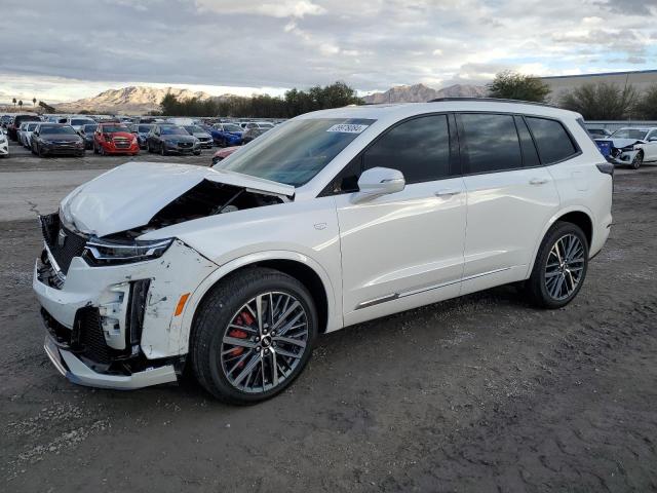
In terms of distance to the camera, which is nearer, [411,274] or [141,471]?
[141,471]

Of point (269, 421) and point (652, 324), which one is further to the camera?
point (652, 324)

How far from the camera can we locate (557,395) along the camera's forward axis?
352 cm

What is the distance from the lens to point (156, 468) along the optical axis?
2.77m

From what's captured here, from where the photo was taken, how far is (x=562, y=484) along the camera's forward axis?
2688mm

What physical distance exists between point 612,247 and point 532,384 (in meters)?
5.05

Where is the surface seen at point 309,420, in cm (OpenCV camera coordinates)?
(-12, 106, 322)

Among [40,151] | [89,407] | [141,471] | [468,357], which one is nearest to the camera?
[141,471]

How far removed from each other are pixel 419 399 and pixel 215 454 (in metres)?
1.35

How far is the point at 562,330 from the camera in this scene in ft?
15.2

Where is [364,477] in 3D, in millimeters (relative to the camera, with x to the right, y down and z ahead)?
(187, 1182, 2719)

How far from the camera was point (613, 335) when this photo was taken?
14.8 feet

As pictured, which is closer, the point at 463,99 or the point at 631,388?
the point at 631,388

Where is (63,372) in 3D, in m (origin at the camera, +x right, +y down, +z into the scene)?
(-1.56, 0.74, 3.13)

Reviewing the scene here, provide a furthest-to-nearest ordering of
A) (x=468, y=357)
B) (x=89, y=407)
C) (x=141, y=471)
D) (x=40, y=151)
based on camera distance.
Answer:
1. (x=40, y=151)
2. (x=468, y=357)
3. (x=89, y=407)
4. (x=141, y=471)

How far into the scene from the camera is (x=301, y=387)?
3.61 metres

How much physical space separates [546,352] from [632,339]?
0.87 metres

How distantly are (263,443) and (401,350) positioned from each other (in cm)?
154

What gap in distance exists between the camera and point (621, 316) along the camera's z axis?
4926 millimetres

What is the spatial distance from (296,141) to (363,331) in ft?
5.57

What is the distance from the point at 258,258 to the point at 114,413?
1.32 metres

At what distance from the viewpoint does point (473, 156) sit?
14.3ft

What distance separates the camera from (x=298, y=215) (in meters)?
3.40
